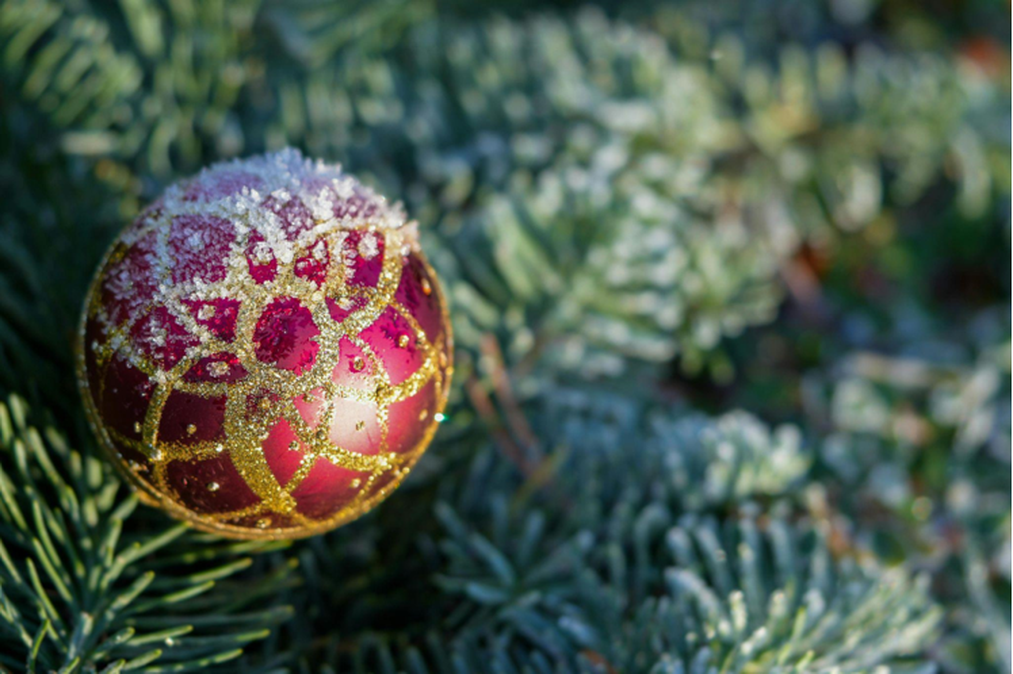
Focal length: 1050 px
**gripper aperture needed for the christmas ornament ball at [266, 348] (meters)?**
0.059 meters

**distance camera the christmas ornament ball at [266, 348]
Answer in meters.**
0.165 meters

